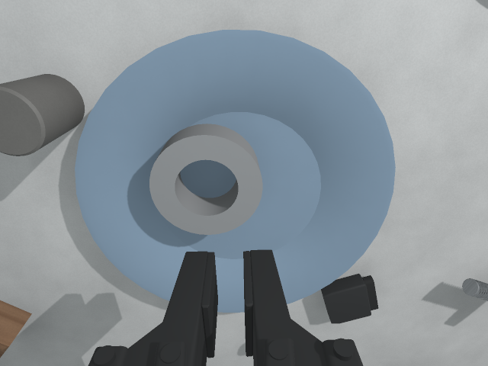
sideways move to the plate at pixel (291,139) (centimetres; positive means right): 3.3
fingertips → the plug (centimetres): 13.6
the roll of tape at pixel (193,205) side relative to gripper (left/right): left
